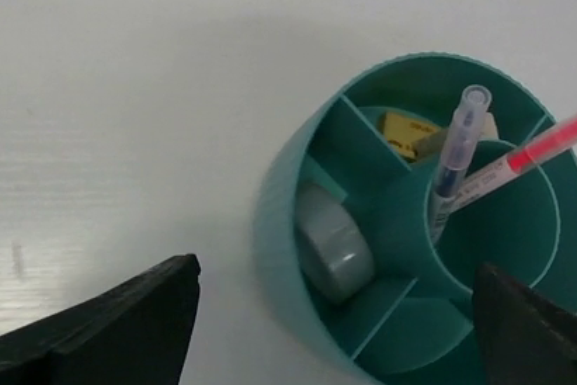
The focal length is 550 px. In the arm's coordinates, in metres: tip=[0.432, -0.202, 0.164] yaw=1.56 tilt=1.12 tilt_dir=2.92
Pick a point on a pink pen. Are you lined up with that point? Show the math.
Pink pen: pixel (570, 131)
Going straight down, the gripper lands at: (228, 294)
Gap right in the picture: about 0.090 m
Gap up in the picture: about 0.055 m
Picture right, in the arm's axes = (cos(yaw), sin(yaw)) = (cos(1.56), sin(1.56)) = (0.011, 1.000)
Picture up, in the arm's axes = (-sin(yaw), cos(yaw)) = (-1.000, 0.011)
Move = gap right * picture right + gap up * picture up = 0.090 * (0.011, 1.000) + 0.055 * (-1.000, 0.011) = (-0.054, 0.091) m
New position = tip + move = (0.432, -0.202) + (-0.054, 0.091) = (0.378, -0.111) m
Distance to move = sqrt((-0.054)^2 + 0.091^2) = 0.106 m
Lined up (within 0.02 m)? 0.106 >= 0.02, so no
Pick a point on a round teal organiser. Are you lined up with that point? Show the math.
Round teal organiser: pixel (402, 333)
Going straight down, the gripper lands at: (228, 294)
Gap right in the picture: about 0.090 m
Gap up in the picture: about -0.019 m
Picture right, in the arm's axes = (cos(yaw), sin(yaw)) = (cos(1.56), sin(1.56)) = (0.011, 1.000)
Picture up, in the arm's axes = (-sin(yaw), cos(yaw)) = (-1.000, 0.011)
Move = gap right * picture right + gap up * picture up = 0.090 * (0.011, 1.000) + (-0.019) * (-1.000, 0.011) = (0.020, 0.090) m
New position = tip + move = (0.432, -0.202) + (0.020, 0.090) = (0.452, -0.112) m
Distance to move = sqrt(0.020^2 + 0.090^2) = 0.092 m
Lined up (within 0.02 m)? 0.092 >= 0.02, so no
